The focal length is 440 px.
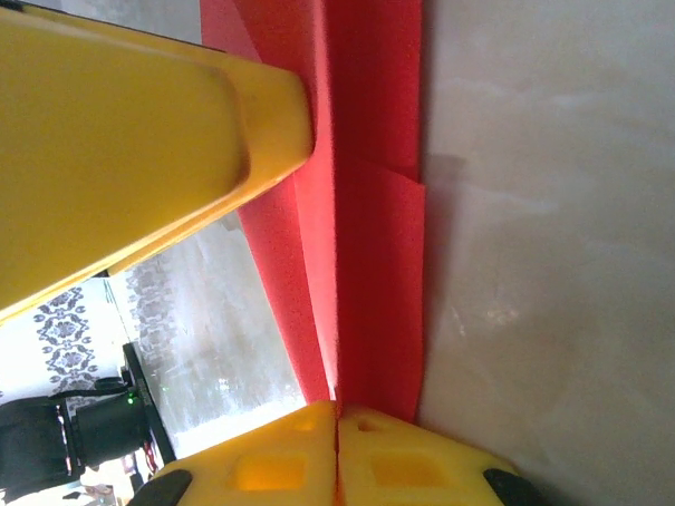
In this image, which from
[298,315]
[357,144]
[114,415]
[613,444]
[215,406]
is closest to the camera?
[613,444]

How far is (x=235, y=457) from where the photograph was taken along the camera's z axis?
0.068 metres

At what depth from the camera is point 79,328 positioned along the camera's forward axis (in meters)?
0.712

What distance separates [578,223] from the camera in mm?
51

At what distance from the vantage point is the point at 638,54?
0.140 ft

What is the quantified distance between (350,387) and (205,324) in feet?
0.455

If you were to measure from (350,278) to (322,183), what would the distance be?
0.018 metres

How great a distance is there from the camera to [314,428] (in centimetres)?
7.7

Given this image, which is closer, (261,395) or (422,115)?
(422,115)

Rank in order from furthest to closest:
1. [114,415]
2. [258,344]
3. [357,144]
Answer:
1. [114,415]
2. [258,344]
3. [357,144]

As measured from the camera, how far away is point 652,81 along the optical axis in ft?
0.138

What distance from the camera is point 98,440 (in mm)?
424

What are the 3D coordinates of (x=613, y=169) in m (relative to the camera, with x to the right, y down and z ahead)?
(0.030, -0.009, 0.046)

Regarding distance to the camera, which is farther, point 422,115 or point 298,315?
point 298,315

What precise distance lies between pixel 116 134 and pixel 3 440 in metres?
0.459

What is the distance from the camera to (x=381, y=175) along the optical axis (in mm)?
72

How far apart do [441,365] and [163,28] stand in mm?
177

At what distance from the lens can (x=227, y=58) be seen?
0.075m

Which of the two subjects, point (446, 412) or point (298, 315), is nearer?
point (446, 412)

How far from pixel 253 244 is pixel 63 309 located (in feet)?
2.290

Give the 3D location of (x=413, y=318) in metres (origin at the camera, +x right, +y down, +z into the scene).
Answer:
(0.013, 0.011, 0.075)

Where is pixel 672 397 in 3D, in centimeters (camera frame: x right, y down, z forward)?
(3.5, 1.5, 4.5)
